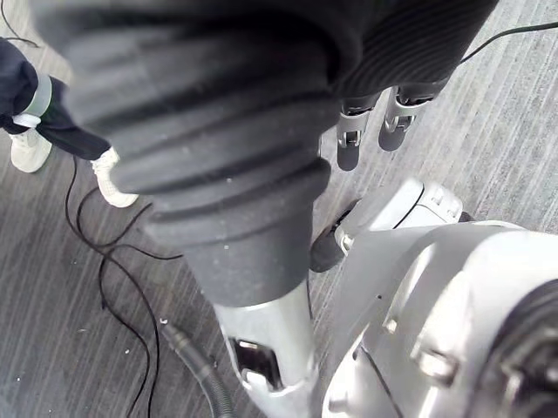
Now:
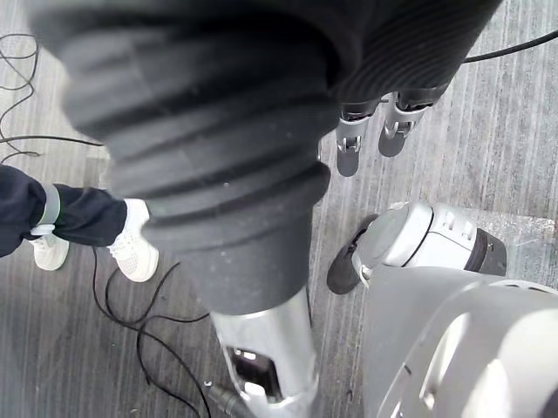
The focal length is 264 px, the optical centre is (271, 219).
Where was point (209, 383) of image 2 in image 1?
[165, 321]
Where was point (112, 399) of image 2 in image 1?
[63, 315]
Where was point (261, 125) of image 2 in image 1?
on the gripper
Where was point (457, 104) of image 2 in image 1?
[482, 114]
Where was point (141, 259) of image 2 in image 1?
hidden
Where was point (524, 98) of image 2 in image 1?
[545, 128]
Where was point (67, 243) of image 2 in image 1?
[49, 146]
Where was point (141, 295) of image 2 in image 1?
[115, 221]
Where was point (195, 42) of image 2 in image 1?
on the gripper
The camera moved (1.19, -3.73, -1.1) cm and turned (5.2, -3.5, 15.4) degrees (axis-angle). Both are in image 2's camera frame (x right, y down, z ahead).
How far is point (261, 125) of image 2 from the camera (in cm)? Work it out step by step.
In image 1: it moves with the camera, so can't triangulate
Estimated depth ≈ 5.2 cm
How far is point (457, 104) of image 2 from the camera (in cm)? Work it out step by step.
In image 1: (482, 114)
Lens distortion: small
Without the rotation = (482, 114) rotated by (-5.2, 3.5, -15.4) degrees = (467, 82)
Parallax in y = 82 - 104 = -22 px
Pixels from centre = 82 - 219 = -137 px
Depth = (focal length × move down - pixels from centre × move ahead) / parallax = (264 × (-3.73) - (-137) × (-1.1)) / (-22) = (-984.72 - 150.7) / (-22) = -1135.42 / (-22) = 51.6 cm
